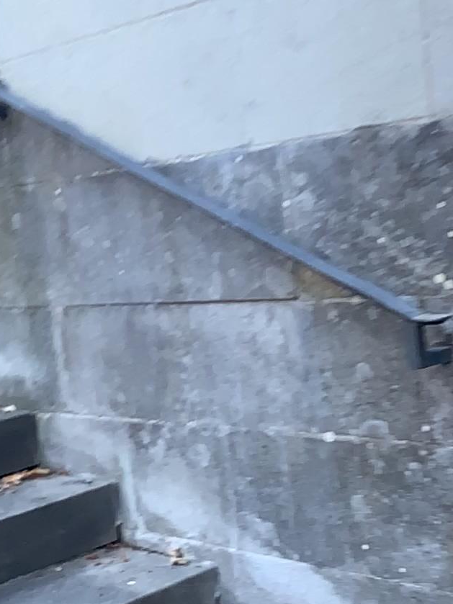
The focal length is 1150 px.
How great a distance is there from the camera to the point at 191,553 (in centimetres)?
264

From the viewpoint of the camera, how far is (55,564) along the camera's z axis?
104 inches

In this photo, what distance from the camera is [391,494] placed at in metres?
2.19

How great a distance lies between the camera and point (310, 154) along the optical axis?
225cm

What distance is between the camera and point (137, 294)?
268cm

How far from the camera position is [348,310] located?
2229 millimetres

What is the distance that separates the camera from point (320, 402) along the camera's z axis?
230 centimetres

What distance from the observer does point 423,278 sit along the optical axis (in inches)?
82.3

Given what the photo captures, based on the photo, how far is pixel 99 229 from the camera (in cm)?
276

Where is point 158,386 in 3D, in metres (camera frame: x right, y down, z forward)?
(-0.16, 0.19, 2.66)
